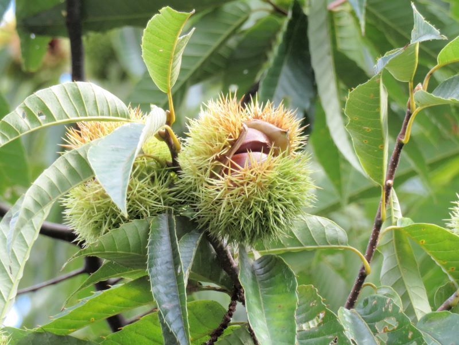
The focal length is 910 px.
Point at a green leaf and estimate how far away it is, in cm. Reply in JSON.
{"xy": [311, 237], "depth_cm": 49.3}
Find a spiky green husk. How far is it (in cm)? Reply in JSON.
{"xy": [248, 187], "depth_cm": 42.9}
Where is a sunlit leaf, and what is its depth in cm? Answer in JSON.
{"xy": [369, 126], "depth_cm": 45.6}
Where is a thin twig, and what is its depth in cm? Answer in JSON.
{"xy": [378, 218], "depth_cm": 46.8}
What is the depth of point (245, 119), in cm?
45.2
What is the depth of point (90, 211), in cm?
43.9
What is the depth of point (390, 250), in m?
0.50
